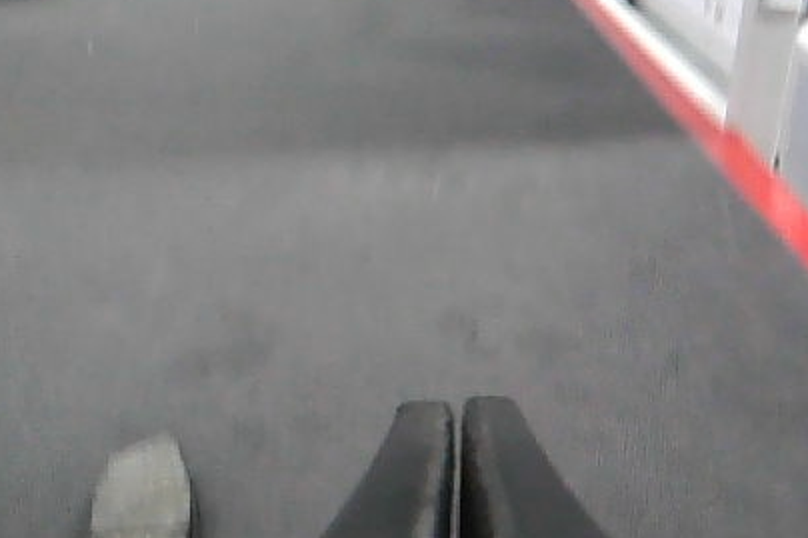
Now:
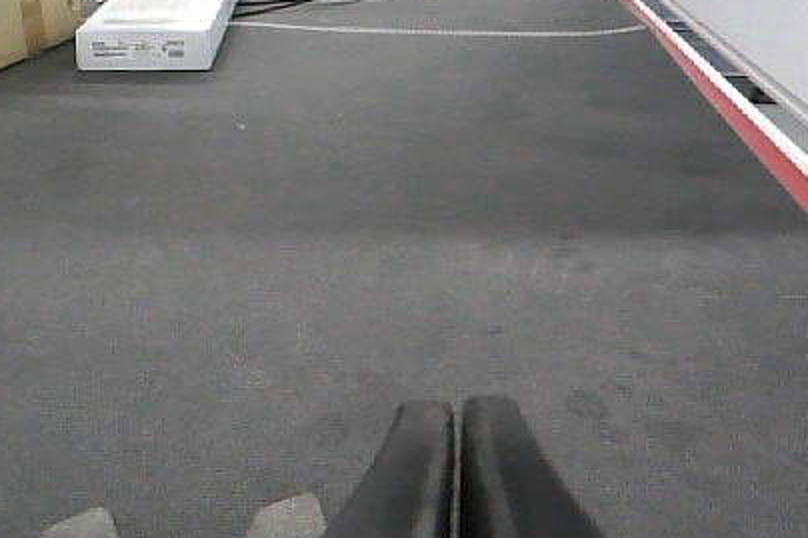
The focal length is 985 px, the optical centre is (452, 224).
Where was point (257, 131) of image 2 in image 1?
[106, 51]
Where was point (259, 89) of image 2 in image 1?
[107, 5]
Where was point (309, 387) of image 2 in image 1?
[166, 324]
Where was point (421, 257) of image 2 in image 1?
[285, 179]
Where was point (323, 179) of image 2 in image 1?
[179, 100]
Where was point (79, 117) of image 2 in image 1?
out of view
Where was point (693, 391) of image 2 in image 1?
[563, 302]
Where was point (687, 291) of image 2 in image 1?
[557, 201]
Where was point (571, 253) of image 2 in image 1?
[441, 168]
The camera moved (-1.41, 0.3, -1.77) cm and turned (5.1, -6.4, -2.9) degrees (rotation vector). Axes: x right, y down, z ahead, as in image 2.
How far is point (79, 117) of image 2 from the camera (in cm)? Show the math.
Same point in image 1: out of view, so can't triangulate
Depth by eye ≈ 91.9 cm
